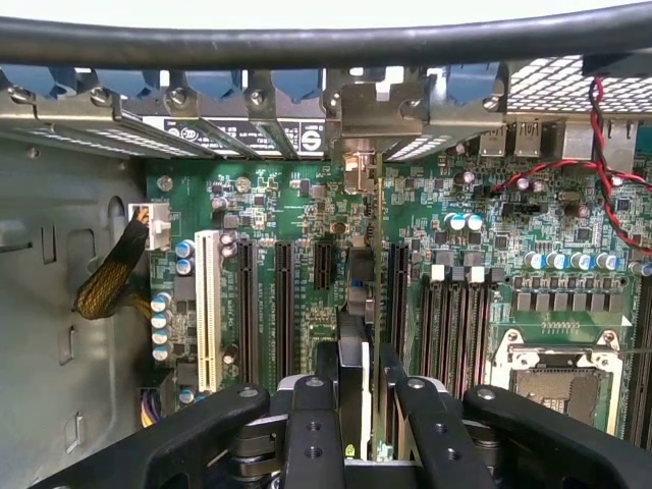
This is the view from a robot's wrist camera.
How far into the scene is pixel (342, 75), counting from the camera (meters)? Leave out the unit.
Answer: 0.100
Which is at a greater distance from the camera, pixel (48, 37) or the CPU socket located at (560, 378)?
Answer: CPU socket located at (560, 378)
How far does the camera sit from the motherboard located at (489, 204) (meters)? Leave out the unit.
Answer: 0.217
